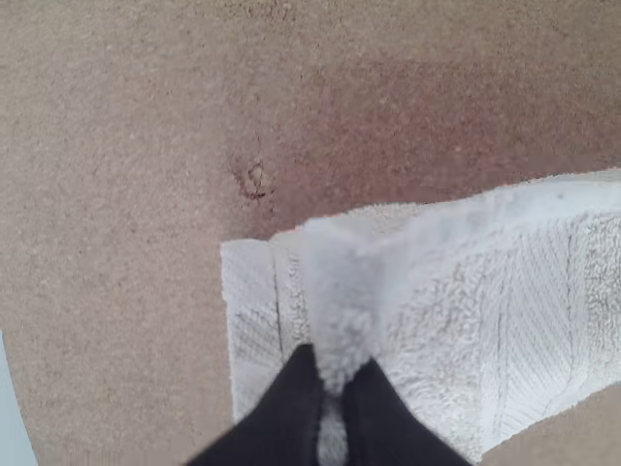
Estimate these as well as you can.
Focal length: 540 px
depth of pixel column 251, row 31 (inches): 7.1
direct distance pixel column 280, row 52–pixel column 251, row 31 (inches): 0.5
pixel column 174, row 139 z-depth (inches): 7.2
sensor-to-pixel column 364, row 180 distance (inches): 7.5
